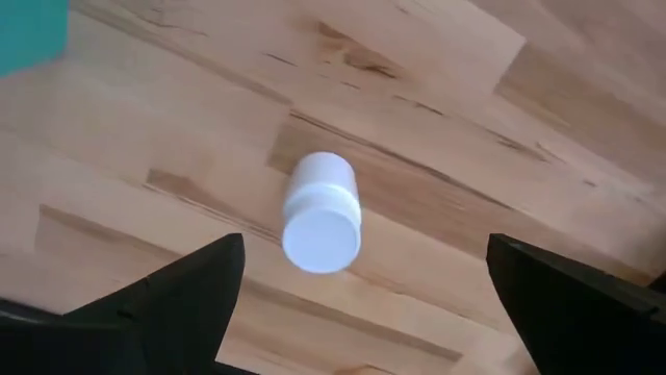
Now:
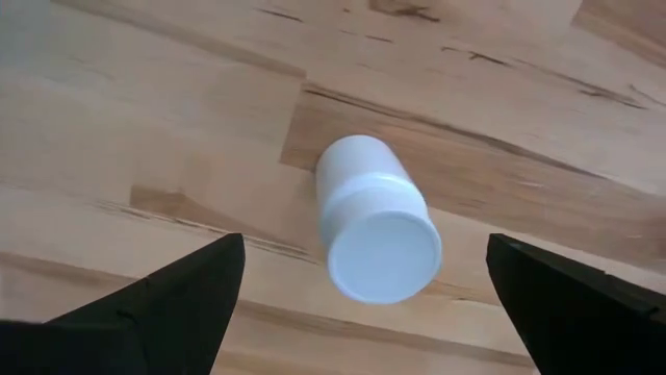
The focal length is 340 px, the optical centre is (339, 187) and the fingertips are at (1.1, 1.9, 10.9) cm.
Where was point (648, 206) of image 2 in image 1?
[550, 237]
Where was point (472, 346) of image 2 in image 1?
[407, 335]
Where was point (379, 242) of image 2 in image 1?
[316, 229]
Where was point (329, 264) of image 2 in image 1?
[283, 242]
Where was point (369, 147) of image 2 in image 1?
[331, 163]
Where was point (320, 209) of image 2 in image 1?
[284, 202]
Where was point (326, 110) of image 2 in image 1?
[305, 131]
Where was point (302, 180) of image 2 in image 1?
[279, 180]
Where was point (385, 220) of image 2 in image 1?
[323, 215]
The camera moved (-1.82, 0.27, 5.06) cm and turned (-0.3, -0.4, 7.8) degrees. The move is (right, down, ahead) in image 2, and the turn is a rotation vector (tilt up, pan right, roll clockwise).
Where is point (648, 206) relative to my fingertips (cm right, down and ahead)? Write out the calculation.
Match in image 1: (550, 237)
Lens distortion: small
Corrected for the turn = (550, 237) rotated by (0.3, 0.4, -7.8) degrees = (558, 206)
Shift in x = 558 - 648 = -90 px
Pixels from centre = 558 - 339 = 219 px
Depth = (focal length · move right - pixels from centre · move ahead) / shift = (340 · (-1.82) - 219 · 5.06) / (-90) = (-618.8 - 1108.14) / (-90) = -1726.94 / (-90) = 19.2 cm
Right of the camera ≈ 17.7 cm
Down from the camera ≈ 1.1 cm
From the fingertips = (right, down, depth) - fingertips = (17.7, 1.1, 19.2) - (1.1, 1.9, 10.9) = (16.6, -0.8, 8.3) cm
Between the fingers? no
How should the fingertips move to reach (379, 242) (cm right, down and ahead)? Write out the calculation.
Match in image 1: (316, 229)
Lens distortion: small
Corrected for the turn = (316, 229) rotated by (0.3, 0.4, -7.8) degrees = (324, 230)
Shift in x = 324 - 379 = -55 px
Pixels from centre = 324 - 339 = -15 px
Depth = (focal length · move right - pixels from centre · move ahead) / shift = (340 · (-1.82) - (-15) · 5.06) / (-55) = (-618.8 - (-75.9)) / (-55) = -542.9 / (-55) = 9.9 cm
Right of the camera = (x - centre x) · depth / focal length = (379 - 339) · 9.9 / 340 = 1.2 cm
Down from the camera = (y - centre y) · depth / focal length = (242 - 187) · 9.9 / 340 = 1.6 cm
From the fingertips = (right, down, depth) - fingertips = (1.2, 1.6, 9.9) - (1.1, 1.9, 10.9) = (0.1, -0.3, -1.0) cm
Between the fingers? yes
